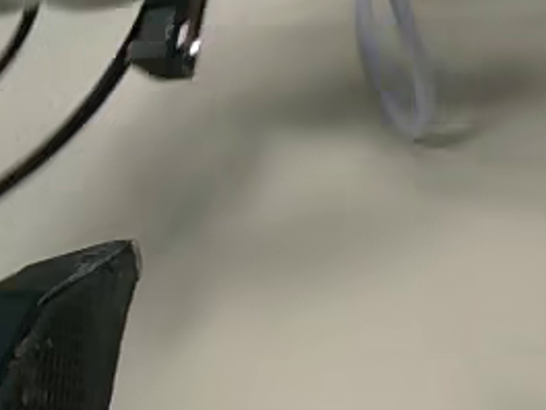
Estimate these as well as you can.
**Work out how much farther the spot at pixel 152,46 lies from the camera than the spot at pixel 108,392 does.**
The spot at pixel 152,46 sits 0.074 meters further back.

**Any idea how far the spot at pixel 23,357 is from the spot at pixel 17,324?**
Straight line: 0.004 meters.

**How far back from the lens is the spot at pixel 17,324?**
0.074 meters or so.

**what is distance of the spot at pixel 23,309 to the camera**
Looks like 0.076 meters.

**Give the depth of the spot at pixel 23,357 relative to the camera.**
About 0.071 meters.

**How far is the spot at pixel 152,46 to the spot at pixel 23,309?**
My estimate is 0.102 meters.

